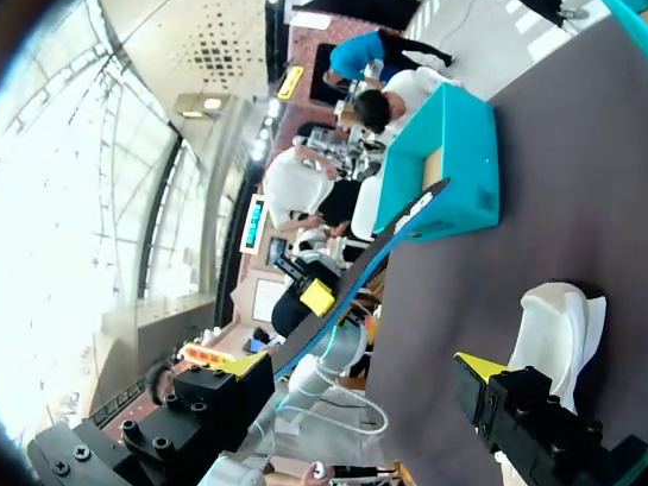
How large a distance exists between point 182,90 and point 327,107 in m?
3.966

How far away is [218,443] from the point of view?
5.7 cm

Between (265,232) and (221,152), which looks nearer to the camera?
(221,152)

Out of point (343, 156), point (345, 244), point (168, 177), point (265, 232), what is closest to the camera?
point (345, 244)

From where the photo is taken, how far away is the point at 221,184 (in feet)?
21.390

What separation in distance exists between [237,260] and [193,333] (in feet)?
8.195

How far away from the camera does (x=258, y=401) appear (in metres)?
0.088

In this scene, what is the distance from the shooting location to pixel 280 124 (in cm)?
636.9

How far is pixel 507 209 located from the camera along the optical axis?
1.200 feet

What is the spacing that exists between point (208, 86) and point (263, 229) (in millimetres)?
4407

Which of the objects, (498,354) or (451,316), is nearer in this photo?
(498,354)

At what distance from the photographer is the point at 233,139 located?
6182mm

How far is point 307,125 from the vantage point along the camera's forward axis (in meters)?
6.323

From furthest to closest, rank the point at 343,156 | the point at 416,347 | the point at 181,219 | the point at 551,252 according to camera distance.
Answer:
the point at 181,219
the point at 343,156
the point at 416,347
the point at 551,252

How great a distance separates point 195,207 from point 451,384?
7.021 meters

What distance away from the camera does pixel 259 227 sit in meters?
7.143

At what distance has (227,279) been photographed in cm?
700.6

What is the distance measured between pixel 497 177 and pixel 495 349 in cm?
32.8

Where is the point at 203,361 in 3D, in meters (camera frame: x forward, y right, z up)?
(4.138, -2.461, -2.229)

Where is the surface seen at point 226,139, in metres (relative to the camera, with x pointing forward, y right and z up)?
(6.040, -2.706, 2.805)

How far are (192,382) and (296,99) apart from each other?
7183 millimetres

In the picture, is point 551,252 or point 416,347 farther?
point 416,347

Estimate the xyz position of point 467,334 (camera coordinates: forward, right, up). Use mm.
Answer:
(407, 278, -177)
